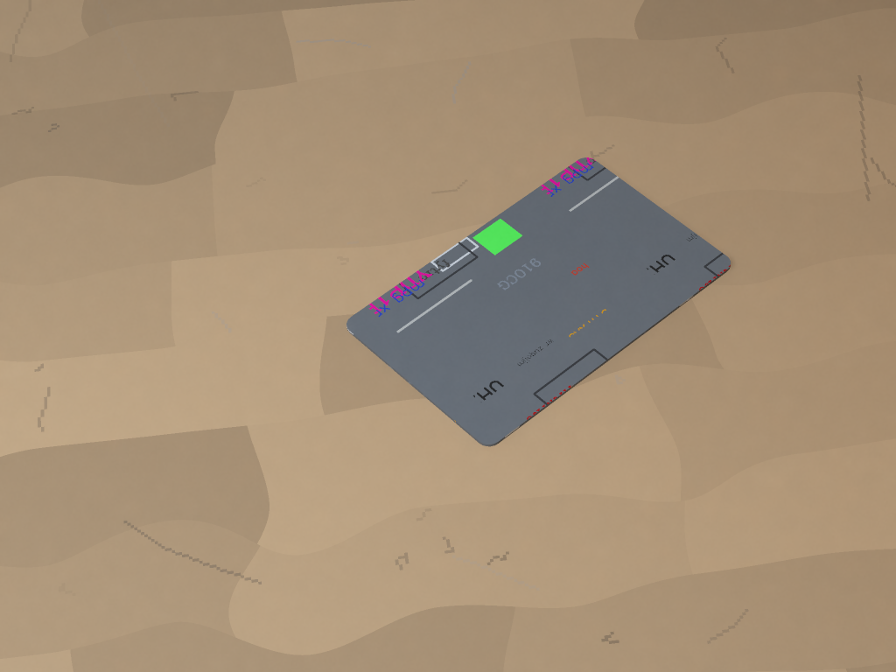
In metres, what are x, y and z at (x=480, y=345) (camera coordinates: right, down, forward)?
(0.008, 0.002, 0.527)

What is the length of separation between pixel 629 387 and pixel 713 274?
42 millimetres

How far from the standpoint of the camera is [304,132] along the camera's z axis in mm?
578

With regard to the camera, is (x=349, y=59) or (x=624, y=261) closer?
(x=624, y=261)

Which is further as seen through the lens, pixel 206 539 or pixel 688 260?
pixel 688 260

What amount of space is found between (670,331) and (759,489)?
5.2cm

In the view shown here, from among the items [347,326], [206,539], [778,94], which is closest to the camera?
[206,539]

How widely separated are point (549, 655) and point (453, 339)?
0.09 metres

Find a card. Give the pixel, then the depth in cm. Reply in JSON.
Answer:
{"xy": [537, 299], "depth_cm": 53.6}

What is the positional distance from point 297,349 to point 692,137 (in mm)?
125

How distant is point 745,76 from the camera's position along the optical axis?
587mm

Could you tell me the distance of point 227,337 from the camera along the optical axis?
1.746 ft

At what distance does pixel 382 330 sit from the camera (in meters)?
0.53

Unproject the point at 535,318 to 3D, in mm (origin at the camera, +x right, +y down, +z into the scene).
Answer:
(22, -4, 532)

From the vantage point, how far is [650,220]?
0.55m

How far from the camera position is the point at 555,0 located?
0.61 meters

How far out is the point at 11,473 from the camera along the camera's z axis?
50.7 centimetres

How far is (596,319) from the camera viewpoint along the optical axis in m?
0.53
